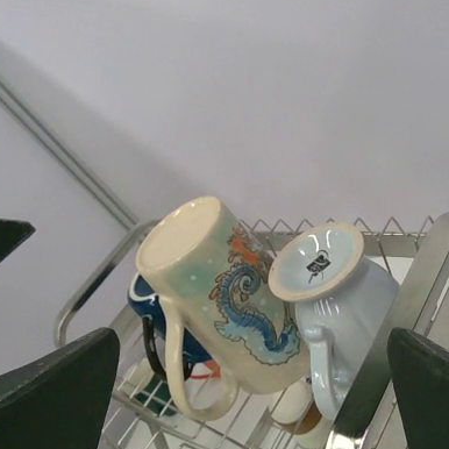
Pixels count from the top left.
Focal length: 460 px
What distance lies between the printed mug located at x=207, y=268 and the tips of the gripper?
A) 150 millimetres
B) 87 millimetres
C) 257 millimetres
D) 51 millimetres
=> A) 150 millimetres
